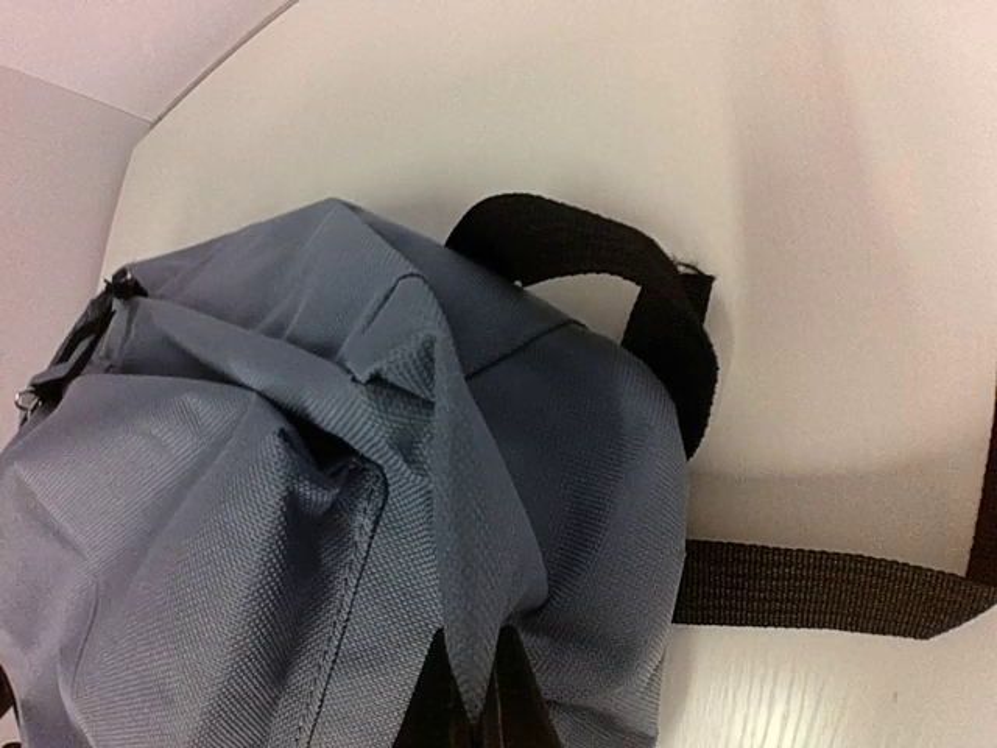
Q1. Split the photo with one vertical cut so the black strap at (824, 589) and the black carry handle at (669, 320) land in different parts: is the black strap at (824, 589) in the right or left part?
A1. Right.

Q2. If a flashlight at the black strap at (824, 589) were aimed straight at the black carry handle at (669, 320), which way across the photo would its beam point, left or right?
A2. Left.

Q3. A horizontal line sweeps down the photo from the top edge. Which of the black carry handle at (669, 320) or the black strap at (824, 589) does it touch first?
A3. The black carry handle.

